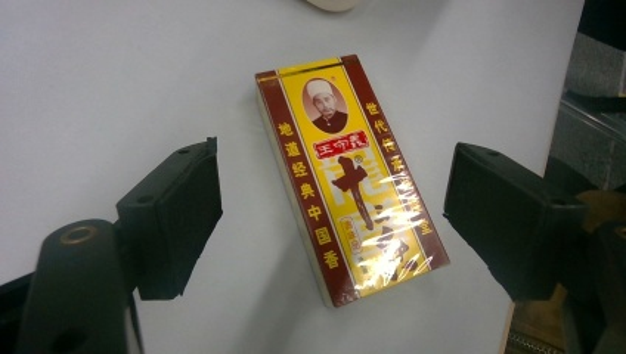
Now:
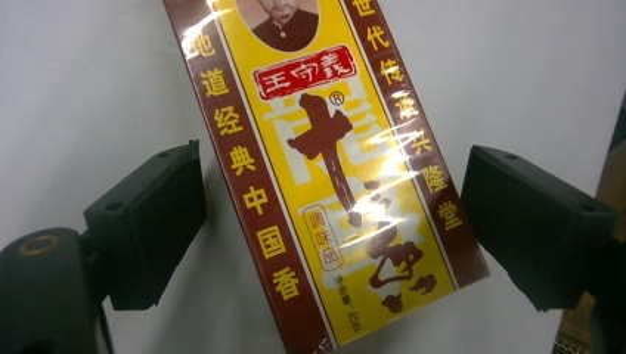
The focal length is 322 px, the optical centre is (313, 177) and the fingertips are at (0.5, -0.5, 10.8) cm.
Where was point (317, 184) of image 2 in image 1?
[348, 205]
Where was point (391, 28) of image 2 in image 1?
[389, 121]
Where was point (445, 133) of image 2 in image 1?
[424, 182]
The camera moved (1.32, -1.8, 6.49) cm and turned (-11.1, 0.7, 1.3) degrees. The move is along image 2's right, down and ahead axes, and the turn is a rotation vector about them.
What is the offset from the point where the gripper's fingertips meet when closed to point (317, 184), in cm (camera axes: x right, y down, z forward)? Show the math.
In image 1: (348, 205)
Lens distortion: small
Corrected for the turn = (348, 205) rotated by (11.1, -0.7, -1.3) degrees = (344, 142)
Disparity in y = 142 - 184 = -42 px
Pixels from centre = 142 - 177 = -35 px
Depth = (focal length · move down - pixels from centre · move ahead) / disparity = (322 · (-1.8) - (-35) · 6.49) / (-42) = (-579.6 - (-227.15)) / (-42) = -352.45 / (-42) = 8.4 cm
Right of the camera = (x - centre x) · depth / focal length = (317 - 313) · 8.4 / 322 = 0.1 cm
Down from the camera = (y - centre y) · depth / focal length = (184 - 177) · 8.4 / 322 = 0.2 cm
From the fingertips = (right, down, depth) - fingertips = (0.1, 0.2, 8.4) - (0.5, -0.5, 10.8) = (-0.4, 0.7, -2.4) cm
Between the fingers? yes
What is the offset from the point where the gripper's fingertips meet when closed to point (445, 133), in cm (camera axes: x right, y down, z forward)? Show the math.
In image 1: (424, 182)
Lens distortion: small
Corrected for the turn = (424, 182) rotated by (11.1, -0.7, -1.3) degrees = (421, 117)
Disparity in x = 421 - 445 = -24 px
Pixels from centre = 421 - 313 = 108 px
Depth = (focal length · move right - pixels from centre · move ahead) / disparity = (322 · 1.32 - 108 · 6.49) / (-24) = (425.04 - 700.92) / (-24) = -275.88 / (-24) = 11.5 cm
Right of the camera = (x - centre x) · depth / focal length = (445 - 313) · 11.5 / 322 = 4.7 cm
Down from the camera = (y - centre y) · depth / focal length = (133 - 177) · 11.5 / 322 = -1.6 cm
From the fingertips = (right, down, depth) - fingertips = (4.7, -1.6, 11.5) - (0.5, -0.5, 10.8) = (4.2, -1.1, 0.7) cm
Between the fingers? maybe
